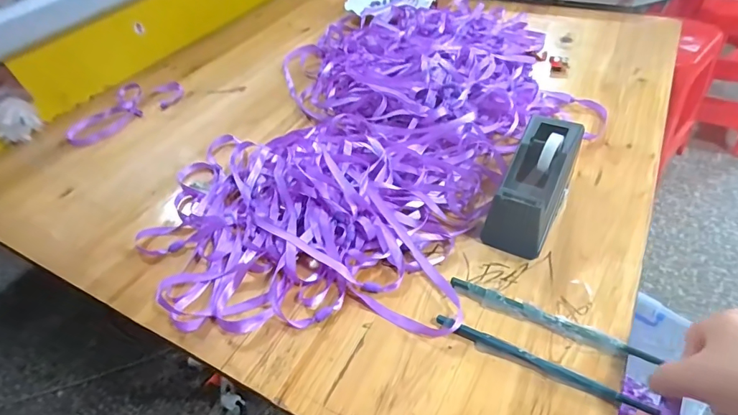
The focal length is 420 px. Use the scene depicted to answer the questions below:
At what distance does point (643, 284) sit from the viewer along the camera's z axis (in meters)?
1.134

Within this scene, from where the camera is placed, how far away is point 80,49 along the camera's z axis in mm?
694

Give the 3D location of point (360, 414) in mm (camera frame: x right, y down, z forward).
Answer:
(-6, 161, 323)

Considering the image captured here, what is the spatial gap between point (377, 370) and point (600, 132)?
41.8 centimetres

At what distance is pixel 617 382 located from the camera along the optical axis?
1.037 ft

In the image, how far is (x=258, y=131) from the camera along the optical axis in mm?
653

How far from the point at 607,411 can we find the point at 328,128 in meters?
0.429

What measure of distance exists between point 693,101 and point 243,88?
4.469 feet

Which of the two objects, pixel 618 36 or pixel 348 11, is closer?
pixel 618 36

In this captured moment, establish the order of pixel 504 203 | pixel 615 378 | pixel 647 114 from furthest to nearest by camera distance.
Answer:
pixel 647 114 > pixel 504 203 > pixel 615 378

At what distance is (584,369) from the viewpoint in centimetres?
32.5

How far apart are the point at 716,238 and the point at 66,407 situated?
1878 mm

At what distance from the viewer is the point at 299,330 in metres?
0.379

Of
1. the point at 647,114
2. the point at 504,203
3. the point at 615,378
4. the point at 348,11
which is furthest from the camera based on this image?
the point at 348,11

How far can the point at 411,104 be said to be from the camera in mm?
537

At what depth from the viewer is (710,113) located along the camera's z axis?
1511mm

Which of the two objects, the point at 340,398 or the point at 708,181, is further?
the point at 708,181

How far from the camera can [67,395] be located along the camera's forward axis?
3.713 feet

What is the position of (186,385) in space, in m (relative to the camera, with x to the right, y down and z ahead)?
(-0.471, 0.464, 1.109)

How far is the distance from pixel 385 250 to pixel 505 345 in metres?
0.146

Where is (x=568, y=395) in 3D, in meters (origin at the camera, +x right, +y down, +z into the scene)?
(0.155, 0.145, 0.312)

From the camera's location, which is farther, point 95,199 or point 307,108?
point 307,108

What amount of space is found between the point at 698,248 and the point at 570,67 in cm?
93.4
